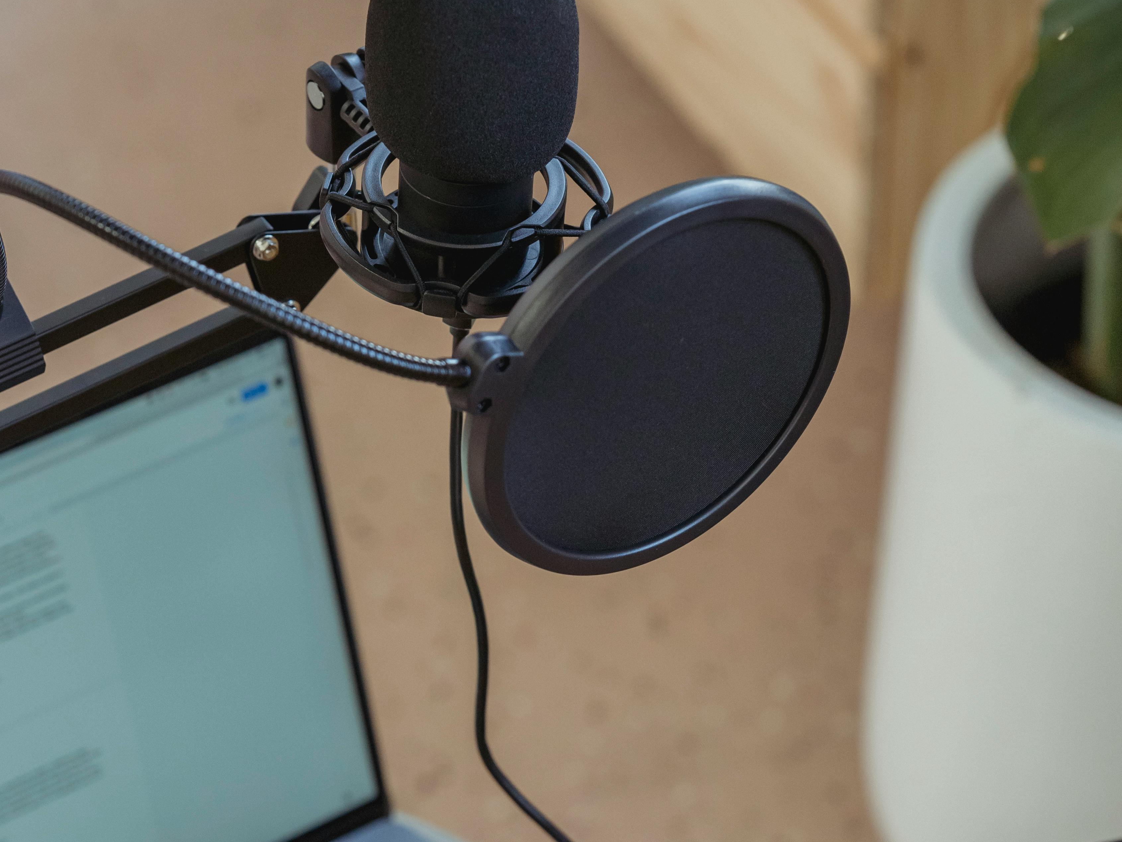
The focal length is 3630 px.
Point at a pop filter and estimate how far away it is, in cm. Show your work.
Pixel: (656, 375)
Edges: (496, 538), (815, 211)
Span in the image = √((815 − 496)² + (538 − 211)²) = 457 px
True span ≈ 14.3 cm
Distance from the camera = focal length × true span / span in the image = 3630 × 14.3 / 457 = 113.6 cm
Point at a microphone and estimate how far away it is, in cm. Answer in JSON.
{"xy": [455, 121], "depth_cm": 113.0}
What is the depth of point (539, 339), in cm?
109.1
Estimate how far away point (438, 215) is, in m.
1.16
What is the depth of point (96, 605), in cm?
157.8
